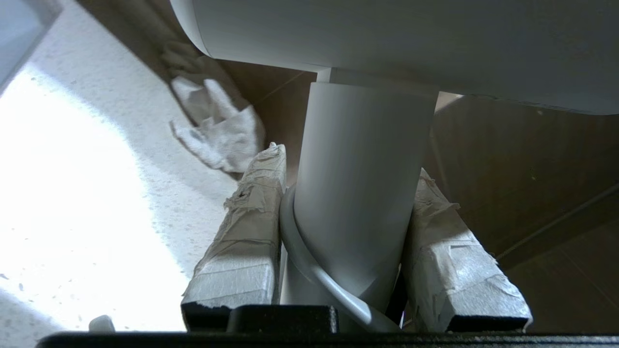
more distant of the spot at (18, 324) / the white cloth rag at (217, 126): white cloth rag at (217, 126)
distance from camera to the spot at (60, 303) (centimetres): 23.2
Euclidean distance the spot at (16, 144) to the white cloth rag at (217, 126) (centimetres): 28.7
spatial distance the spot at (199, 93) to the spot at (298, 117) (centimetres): 18.6
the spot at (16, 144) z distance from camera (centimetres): 24.6
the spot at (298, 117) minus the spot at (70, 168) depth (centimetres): 33.0
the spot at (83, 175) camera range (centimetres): 29.3
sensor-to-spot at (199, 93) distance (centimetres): 52.3
